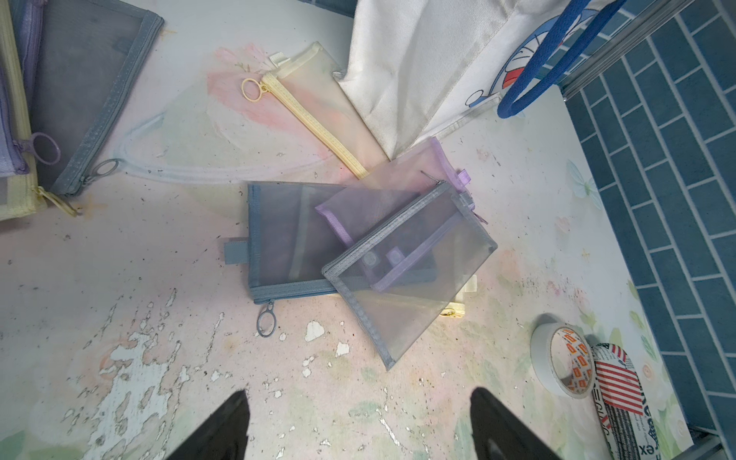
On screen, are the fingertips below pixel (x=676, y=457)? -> No.
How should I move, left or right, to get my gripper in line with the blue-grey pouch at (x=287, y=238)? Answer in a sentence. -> The side of the gripper that the blue-grey pouch at (x=287, y=238) is on is the left.
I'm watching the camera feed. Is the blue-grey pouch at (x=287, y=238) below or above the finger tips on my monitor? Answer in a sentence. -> The blue-grey pouch at (x=287, y=238) appears above the finger tips in the image.
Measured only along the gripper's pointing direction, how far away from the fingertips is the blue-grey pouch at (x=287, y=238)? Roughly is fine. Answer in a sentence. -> Depth-wise, along the approach, the blue-grey pouch at (x=287, y=238) lies in front of the fingers by 20 centimetres.
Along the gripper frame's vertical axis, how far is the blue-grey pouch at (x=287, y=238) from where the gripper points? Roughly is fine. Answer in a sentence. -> The up/down offset of the blue-grey pouch at (x=287, y=238) from the tool axis, in the gripper's own frame, is 3 centimetres down.
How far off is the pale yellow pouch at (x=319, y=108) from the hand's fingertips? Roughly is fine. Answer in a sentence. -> Measured at the fingertips, my distance to the pale yellow pouch at (x=319, y=108) is 35 centimetres.
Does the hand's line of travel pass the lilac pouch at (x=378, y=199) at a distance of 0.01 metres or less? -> No.
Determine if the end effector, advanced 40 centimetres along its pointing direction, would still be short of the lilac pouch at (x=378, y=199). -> No.
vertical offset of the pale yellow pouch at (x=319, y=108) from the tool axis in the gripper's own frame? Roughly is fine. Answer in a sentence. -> The TCP, moving up or down in the tool frame to center on the pale yellow pouch at (x=319, y=108), needs to go 9 centimetres up.
